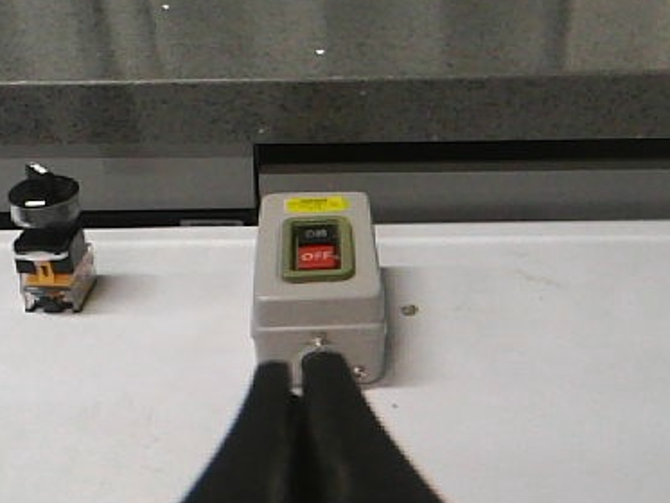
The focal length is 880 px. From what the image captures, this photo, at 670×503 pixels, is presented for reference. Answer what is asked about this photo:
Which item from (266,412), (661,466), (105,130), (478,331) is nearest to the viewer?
(266,412)

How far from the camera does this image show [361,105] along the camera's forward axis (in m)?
0.49

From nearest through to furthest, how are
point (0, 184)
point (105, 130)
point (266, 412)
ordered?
1. point (266, 412)
2. point (105, 130)
3. point (0, 184)

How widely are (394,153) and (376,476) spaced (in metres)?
0.45

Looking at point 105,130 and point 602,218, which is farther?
point 602,218

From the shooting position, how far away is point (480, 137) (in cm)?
49.9

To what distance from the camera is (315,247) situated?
40.9 cm

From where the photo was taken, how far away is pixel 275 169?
0.53m

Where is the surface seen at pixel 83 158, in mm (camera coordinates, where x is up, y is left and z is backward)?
(55, 149, -517)

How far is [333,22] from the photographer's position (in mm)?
582

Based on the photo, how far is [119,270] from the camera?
490mm

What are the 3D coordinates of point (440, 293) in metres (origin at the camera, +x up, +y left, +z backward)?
(-0.022, -0.055, -0.469)

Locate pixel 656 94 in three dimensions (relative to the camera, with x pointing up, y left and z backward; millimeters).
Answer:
(85, -174, -485)

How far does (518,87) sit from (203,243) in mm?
199

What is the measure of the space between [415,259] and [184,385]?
0.16 meters

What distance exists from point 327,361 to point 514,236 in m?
0.42

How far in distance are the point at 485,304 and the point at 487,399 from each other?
0.07m

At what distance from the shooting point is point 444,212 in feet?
1.78

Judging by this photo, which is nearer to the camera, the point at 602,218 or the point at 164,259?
the point at 164,259

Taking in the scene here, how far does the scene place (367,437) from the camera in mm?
92

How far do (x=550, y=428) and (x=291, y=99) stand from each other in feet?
0.72

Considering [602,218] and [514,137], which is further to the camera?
[602,218]

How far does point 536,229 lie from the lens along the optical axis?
0.53m
